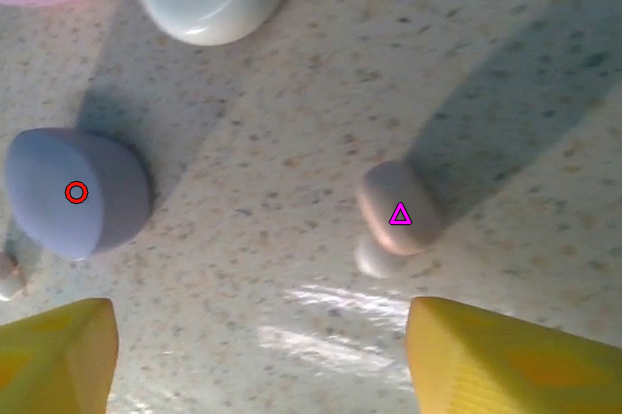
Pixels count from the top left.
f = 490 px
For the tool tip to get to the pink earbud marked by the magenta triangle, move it 1.2 inches to the right, 0.4 inches up and 0.8 inches forward.
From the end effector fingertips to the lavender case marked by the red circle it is 3.3 inches.
